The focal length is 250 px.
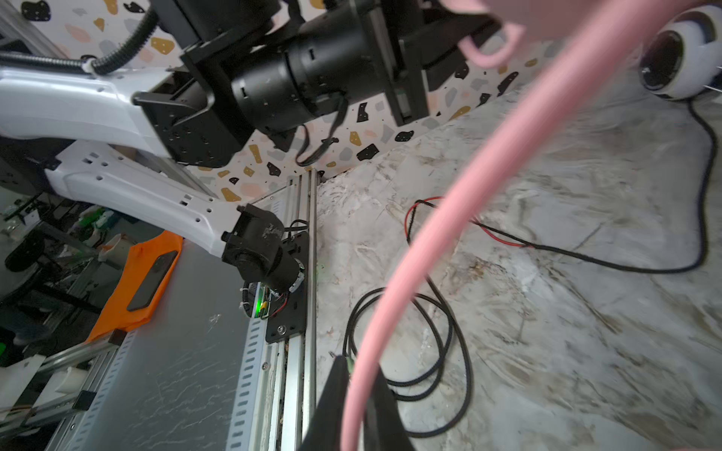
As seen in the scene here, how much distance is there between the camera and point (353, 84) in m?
0.17

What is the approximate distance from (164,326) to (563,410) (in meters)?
0.68

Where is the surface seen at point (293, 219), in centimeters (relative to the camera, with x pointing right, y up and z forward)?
(-14.2, 0.7, 57.9)

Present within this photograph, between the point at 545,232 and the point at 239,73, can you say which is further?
the point at 545,232

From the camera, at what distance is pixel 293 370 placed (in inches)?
14.18

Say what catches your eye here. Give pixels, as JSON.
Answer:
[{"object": "white-and-black headphones", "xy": [672, 62]}, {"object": "thin red-and-black wire", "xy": [504, 238]}]

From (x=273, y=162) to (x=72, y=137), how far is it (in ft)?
1.48

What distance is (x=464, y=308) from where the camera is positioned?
0.31 m

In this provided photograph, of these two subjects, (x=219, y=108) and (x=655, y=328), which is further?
(x=655, y=328)

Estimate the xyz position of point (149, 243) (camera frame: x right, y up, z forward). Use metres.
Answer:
(-0.619, -0.056, 0.760)

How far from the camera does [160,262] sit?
0.71 metres

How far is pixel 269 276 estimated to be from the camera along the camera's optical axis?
0.40 meters

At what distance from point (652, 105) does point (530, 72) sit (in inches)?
10.19

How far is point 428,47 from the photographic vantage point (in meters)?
0.15

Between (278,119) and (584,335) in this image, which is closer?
(278,119)

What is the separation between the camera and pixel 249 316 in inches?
17.90

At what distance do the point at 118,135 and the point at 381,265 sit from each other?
0.33 m

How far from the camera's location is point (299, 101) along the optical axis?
17.8 cm
